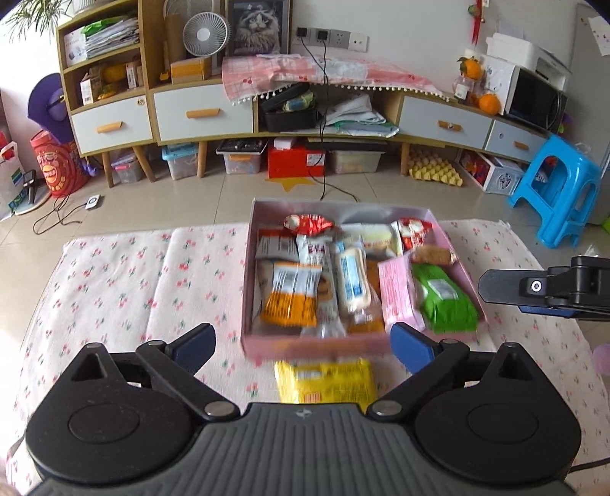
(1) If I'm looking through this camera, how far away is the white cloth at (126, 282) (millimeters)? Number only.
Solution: 307
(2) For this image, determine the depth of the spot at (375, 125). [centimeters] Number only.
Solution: 96.4
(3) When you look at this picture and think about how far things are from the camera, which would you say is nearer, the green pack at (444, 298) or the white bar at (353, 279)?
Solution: green pack
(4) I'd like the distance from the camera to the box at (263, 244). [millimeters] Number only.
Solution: 337
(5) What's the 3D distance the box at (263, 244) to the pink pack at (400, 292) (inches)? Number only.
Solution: 6.6
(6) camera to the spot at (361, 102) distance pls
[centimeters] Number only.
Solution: 96.1
